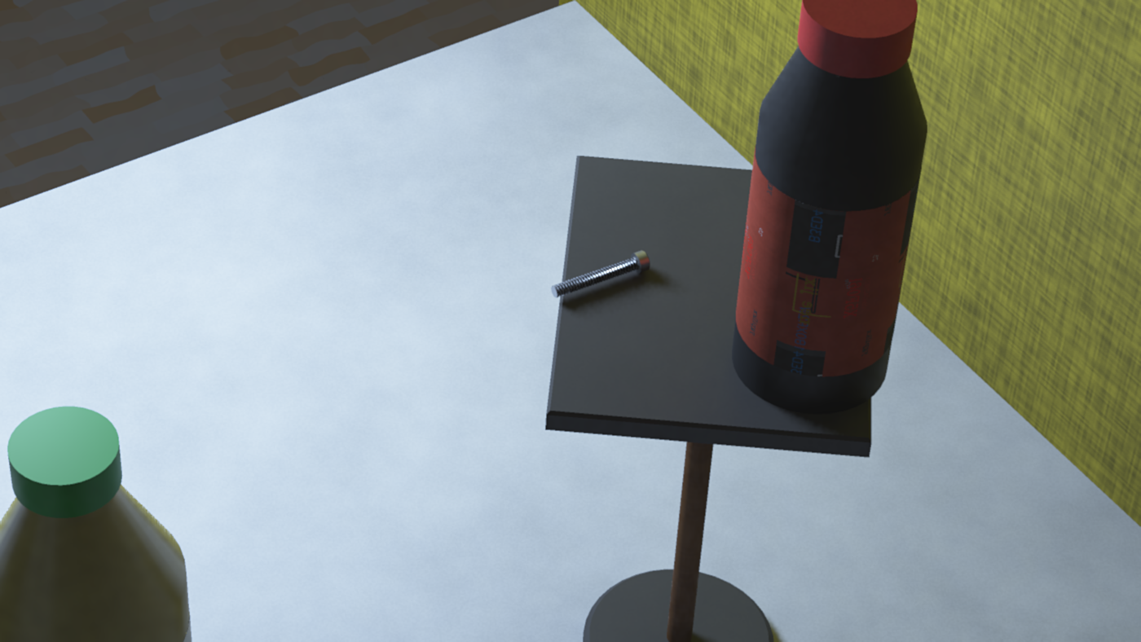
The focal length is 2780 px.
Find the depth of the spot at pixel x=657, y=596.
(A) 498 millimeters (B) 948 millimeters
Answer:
(B) 948 millimeters
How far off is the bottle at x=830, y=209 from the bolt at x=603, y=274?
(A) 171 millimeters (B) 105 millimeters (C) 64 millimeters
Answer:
(B) 105 millimeters
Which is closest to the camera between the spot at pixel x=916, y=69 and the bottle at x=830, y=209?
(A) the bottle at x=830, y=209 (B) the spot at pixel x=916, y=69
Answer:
(A) the bottle at x=830, y=209
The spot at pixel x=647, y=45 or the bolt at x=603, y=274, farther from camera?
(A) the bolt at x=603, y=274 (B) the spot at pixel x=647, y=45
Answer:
(B) the spot at pixel x=647, y=45
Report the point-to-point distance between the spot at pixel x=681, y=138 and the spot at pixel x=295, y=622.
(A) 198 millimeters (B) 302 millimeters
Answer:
(B) 302 millimeters
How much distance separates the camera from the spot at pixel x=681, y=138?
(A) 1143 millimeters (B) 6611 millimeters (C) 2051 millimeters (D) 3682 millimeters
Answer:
(A) 1143 millimeters
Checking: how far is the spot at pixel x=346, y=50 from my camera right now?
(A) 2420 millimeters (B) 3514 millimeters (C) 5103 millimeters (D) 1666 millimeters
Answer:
(A) 2420 millimeters
